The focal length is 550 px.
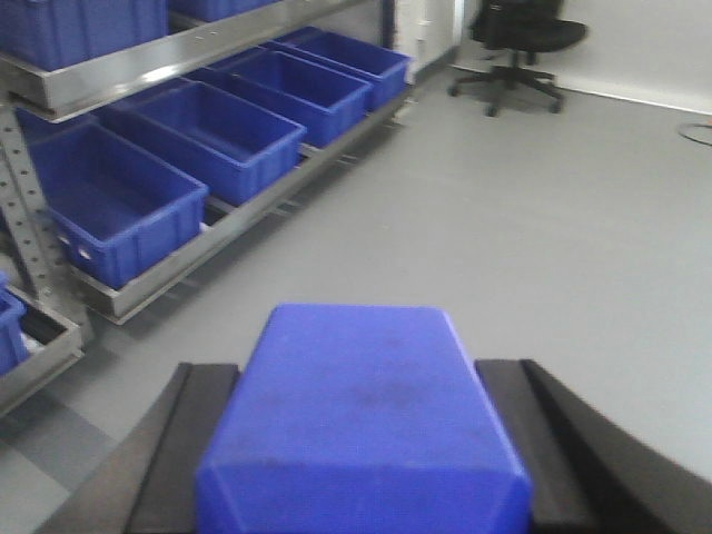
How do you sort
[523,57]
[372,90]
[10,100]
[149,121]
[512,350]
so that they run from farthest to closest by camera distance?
[523,57], [372,90], [149,121], [512,350], [10,100]

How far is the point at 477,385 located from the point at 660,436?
141.3 centimetres

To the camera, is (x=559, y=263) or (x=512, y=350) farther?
(x=559, y=263)

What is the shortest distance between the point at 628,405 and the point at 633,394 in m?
0.04

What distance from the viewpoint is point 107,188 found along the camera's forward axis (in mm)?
1643

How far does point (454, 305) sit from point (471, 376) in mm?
1576

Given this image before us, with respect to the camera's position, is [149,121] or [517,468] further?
[149,121]

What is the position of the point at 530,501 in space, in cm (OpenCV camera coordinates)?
(2.4, 3.4, 7.6)

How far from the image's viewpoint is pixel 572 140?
2.65m

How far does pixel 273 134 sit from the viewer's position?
73.35 inches

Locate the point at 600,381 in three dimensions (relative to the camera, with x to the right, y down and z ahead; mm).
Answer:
(616, 334, 1404)

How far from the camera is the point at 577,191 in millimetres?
2227

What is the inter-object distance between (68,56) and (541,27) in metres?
2.38

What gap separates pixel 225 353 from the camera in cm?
147.3

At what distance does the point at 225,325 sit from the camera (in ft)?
5.12

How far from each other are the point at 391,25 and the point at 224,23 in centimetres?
136.6

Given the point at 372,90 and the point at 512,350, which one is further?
the point at 372,90

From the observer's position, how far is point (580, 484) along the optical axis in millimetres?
83

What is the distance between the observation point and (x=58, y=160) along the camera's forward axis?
1.58 m

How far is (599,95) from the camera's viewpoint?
3178 mm

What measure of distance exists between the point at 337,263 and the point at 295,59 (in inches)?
38.24

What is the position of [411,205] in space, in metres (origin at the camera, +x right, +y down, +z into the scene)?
(0.212, -0.170, 2.123)

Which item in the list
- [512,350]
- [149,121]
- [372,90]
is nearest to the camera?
[512,350]
